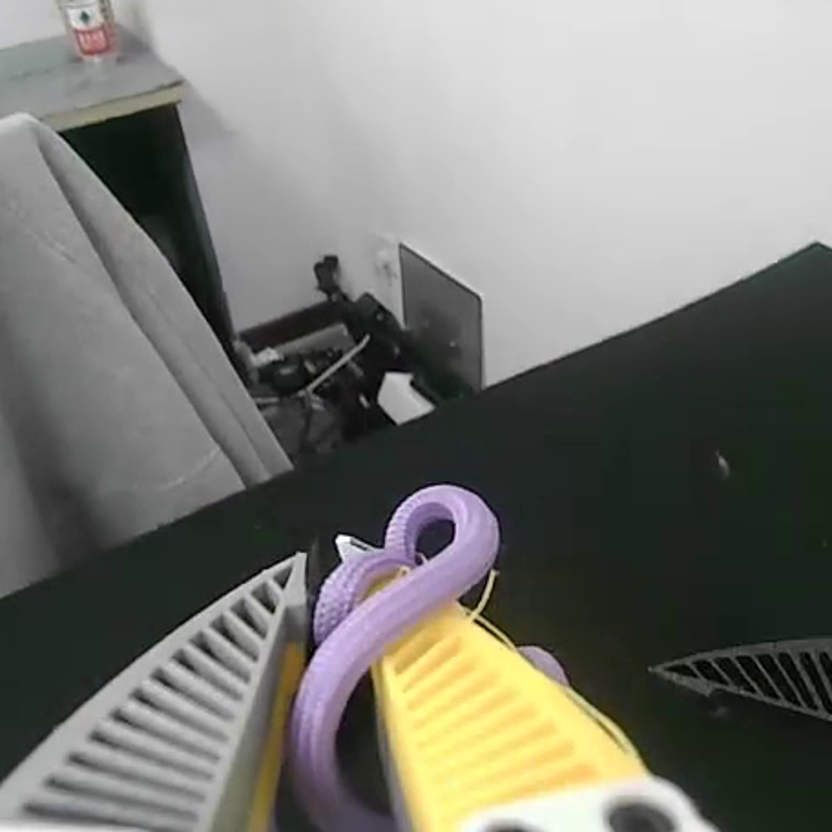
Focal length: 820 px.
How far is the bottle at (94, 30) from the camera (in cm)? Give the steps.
Physical size ~ 9.6 cm
Endpoints: (68, 30), (115, 30)
Size in the image = 115 - 68 = 47 px
Distance = focal length * physical size / size in the image = 820 * 9.6 / 47 = 167.5 cm
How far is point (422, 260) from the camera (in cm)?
168.4
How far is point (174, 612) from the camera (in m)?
0.560
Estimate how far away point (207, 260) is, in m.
1.975
